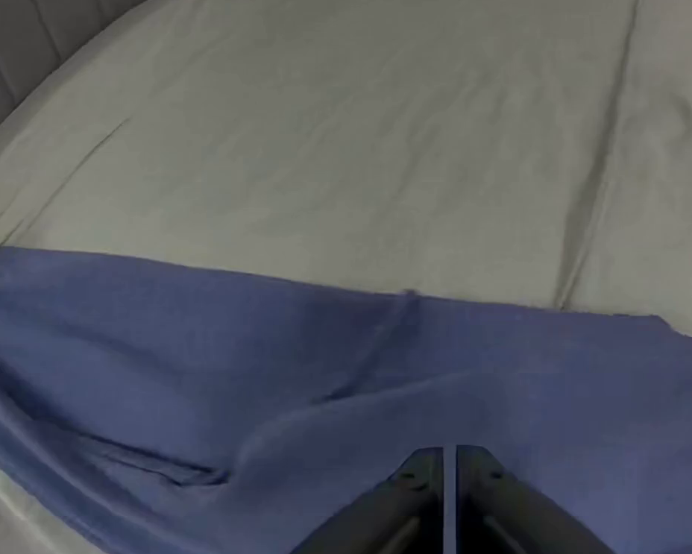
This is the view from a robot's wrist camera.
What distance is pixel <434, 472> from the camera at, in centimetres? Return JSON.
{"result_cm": 9.1}
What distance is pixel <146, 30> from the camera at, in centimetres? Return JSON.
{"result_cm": 65.8}
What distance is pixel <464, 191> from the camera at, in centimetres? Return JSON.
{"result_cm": 25.1}
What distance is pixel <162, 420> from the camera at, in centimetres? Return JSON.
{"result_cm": 20.7}
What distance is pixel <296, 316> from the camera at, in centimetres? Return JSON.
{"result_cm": 21.9}
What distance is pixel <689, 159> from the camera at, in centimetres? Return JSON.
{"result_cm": 22.5}
